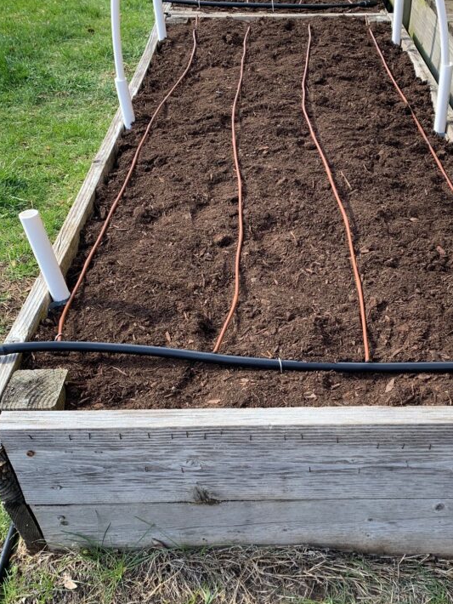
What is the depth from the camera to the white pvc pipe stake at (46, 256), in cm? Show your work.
Edges: (27, 210), (63, 303)
True span across the view: about 35.5 cm
Span in pixels = sqrt((63 - 27)^2 + (303 - 210)^2) = 100 px
Focal length: about 670 px
Depth = focal length * true span / span in pixels = 670 * 35.5 / 100 = 237.8 cm
